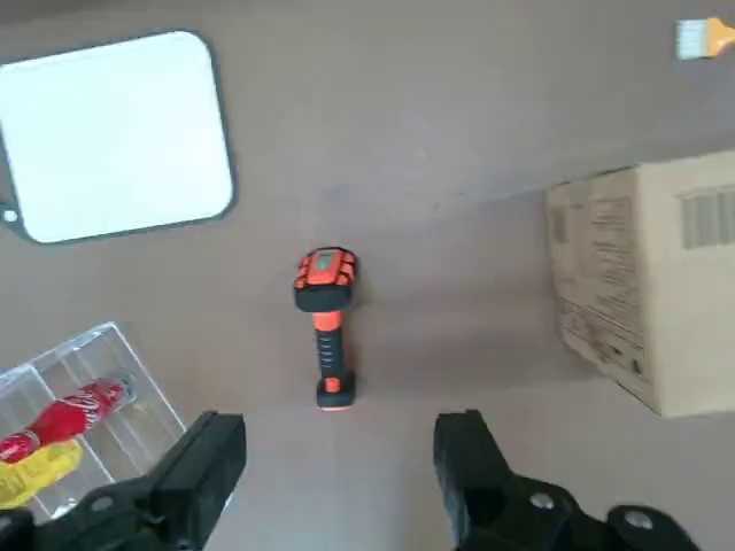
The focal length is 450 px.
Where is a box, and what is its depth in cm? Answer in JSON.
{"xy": [655, 286], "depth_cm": 33.9}
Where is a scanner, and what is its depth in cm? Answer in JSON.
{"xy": [325, 323], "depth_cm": 51.8}
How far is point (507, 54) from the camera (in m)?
0.54
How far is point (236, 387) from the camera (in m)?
0.62
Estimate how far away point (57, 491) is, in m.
0.66
